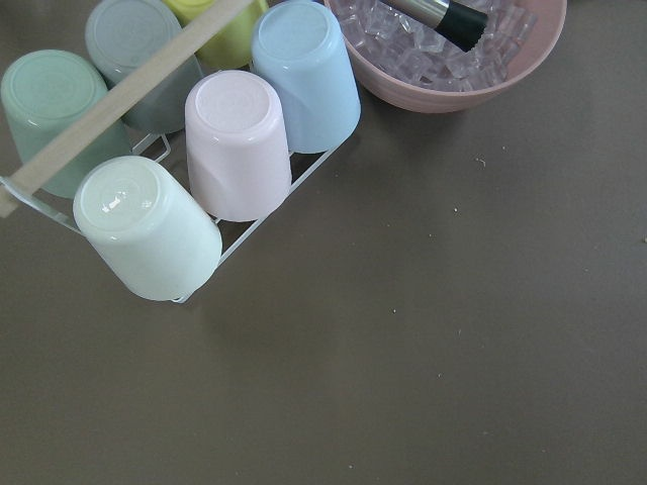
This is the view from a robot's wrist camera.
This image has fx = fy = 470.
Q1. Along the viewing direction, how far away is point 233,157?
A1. 0.280 m

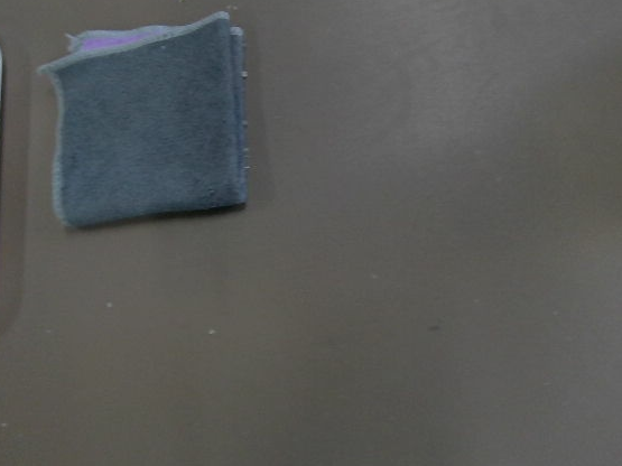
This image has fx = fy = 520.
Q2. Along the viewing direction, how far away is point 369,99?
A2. 0.317 m

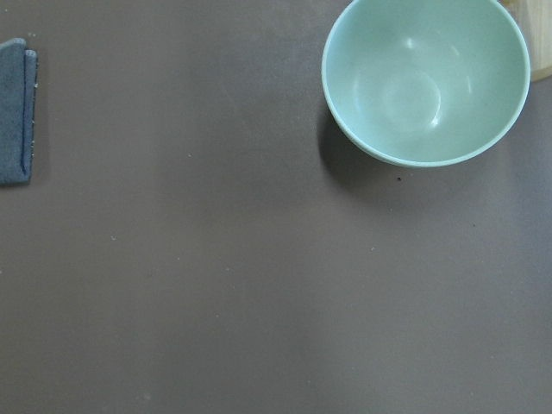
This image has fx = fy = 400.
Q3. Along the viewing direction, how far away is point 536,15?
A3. 0.309 m

